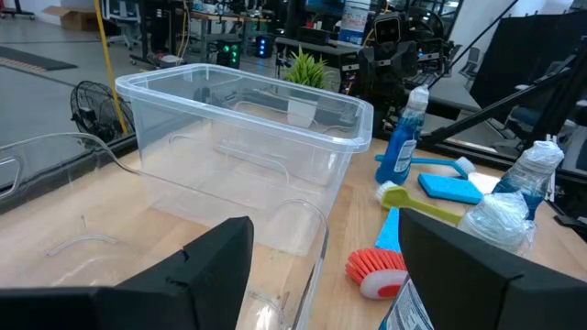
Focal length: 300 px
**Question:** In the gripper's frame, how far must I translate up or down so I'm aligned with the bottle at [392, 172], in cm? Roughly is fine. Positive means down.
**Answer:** 12

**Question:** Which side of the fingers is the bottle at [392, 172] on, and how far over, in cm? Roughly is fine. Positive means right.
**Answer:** 15

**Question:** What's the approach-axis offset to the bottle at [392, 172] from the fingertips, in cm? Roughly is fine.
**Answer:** 37

